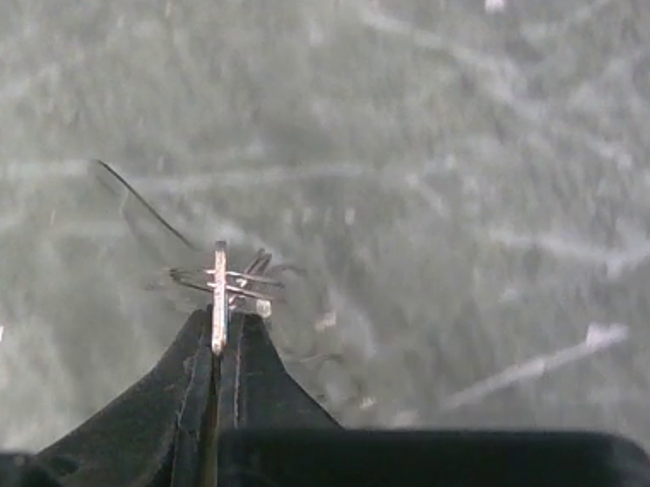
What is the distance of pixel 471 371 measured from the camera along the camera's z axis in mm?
367

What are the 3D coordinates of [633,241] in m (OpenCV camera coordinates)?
(0.153, -0.001, 0.384)

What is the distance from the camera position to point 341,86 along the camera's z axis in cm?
37.2

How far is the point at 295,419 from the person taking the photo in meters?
0.09

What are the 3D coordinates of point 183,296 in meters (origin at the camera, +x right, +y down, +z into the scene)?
(-0.068, 0.025, 0.352)

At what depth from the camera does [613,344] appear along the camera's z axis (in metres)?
0.38

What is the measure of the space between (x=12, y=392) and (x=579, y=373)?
0.892ft

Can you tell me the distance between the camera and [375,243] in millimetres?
367

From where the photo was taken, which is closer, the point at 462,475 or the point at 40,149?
the point at 462,475

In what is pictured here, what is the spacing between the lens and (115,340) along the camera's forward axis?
346mm

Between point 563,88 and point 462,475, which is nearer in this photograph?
point 462,475

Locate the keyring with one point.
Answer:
[137,214]

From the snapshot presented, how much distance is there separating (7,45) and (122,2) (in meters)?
0.06

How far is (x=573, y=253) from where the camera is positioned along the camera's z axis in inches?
14.94

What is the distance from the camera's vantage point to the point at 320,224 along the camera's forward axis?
36.4cm

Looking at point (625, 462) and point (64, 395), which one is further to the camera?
point (64, 395)

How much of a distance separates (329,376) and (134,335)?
0.10 m

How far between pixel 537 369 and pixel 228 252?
161mm
